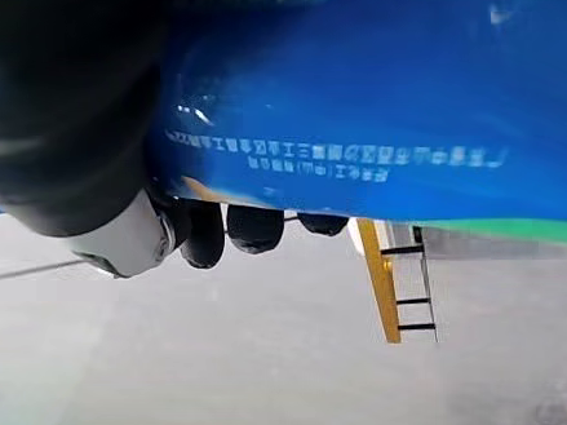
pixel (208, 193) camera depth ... 3.8 in
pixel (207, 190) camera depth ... 3.8 in
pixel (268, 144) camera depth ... 3.2 in
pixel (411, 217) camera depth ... 3.2 in
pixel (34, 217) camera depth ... 3.1 in
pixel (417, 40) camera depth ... 2.5 in
